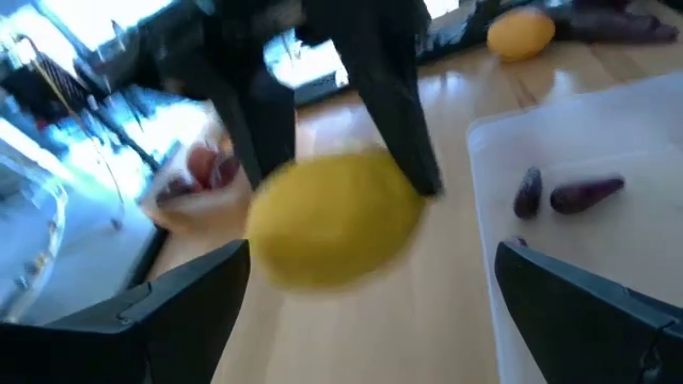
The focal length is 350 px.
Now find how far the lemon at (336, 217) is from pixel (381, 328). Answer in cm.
Approximately 21.8 cm.
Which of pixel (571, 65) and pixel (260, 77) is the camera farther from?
Pixel (571, 65).
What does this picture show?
It shows a yellow, lemon-like object held in dark gripper fingers over a wooden table, with a white tray of small purple items nearby.
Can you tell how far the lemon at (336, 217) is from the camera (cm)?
Approximately 10.9 cm.
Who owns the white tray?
Can't tell from the photo.
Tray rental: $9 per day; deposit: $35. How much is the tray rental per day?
$9 per day
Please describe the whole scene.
A dark two-fingered gripper holds a blurry yellow, lemon-like object above a light wooden table. On the right is a white tray with small dark purple objects on it, and another yellow-orange rounded object sits further back. The left background is bright and blurry, with a container of reddish items near the table's edge.
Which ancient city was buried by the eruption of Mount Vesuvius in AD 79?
Pompeii
